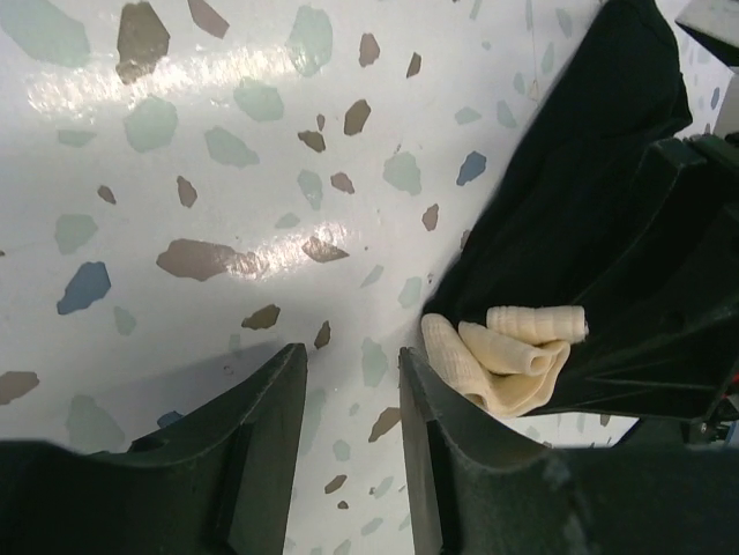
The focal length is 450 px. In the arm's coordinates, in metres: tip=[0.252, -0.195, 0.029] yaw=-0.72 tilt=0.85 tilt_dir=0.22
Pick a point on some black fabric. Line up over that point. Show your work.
Black fabric: at (543, 239)
Spot straight below the gripper: (322, 339)
Error right in the picture ≈ 0.110 m
Error up in the picture ≈ 0.031 m
Picture right, in the arm's axes = (cos(yaw), sin(yaw)) = (cos(-0.72), sin(-0.72)) = (0.752, -0.659)
Picture up, in the arm's axes = (-sin(yaw), cos(yaw)) = (0.659, 0.752)
Move = error right × picture right + error up × picture up = 0.110 × (0.752, -0.659) + 0.031 × (0.659, 0.752) = (0.103, -0.049) m
New position = tip + move = (0.252, -0.195) + (0.103, -0.049) = (0.355, -0.244) m
Distance to move = √(0.103² + (-0.049)²) = 0.114 m
Lined up already (within 0.02 m)? 0.114 ≥ 0.02, so no
